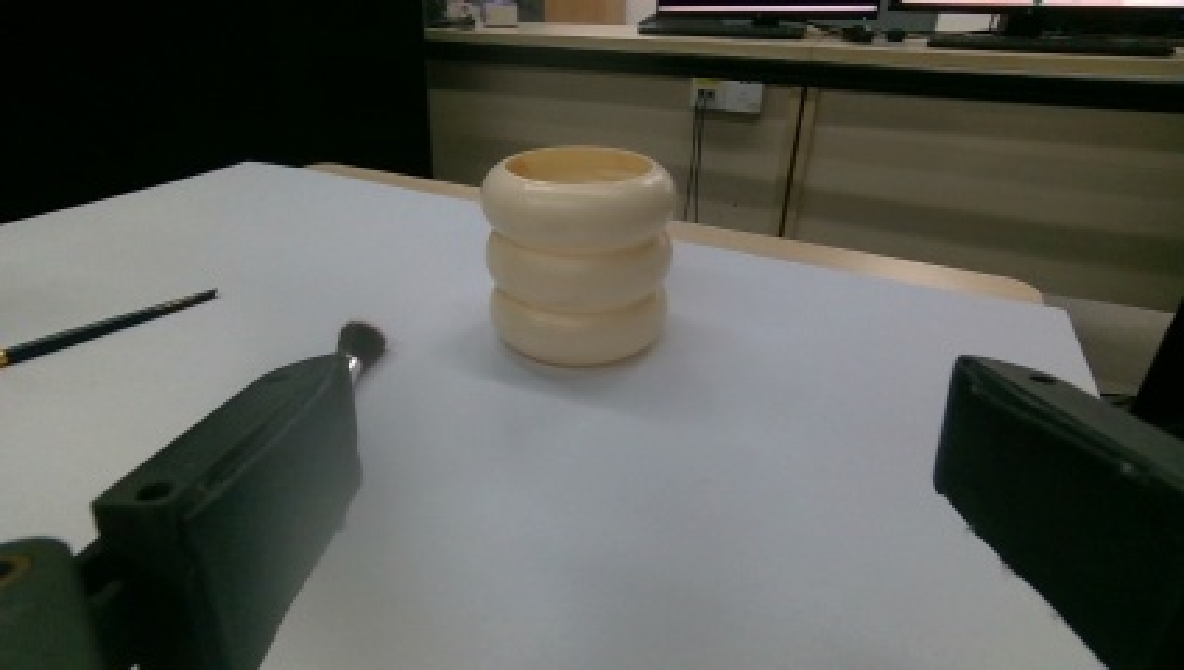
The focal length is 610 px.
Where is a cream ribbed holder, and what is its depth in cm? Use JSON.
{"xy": [579, 255], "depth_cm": 29.5}
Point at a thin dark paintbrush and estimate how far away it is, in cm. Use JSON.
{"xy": [107, 328], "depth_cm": 36.0}
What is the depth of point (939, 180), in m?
1.385
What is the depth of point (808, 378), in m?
0.322
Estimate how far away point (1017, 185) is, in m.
1.322
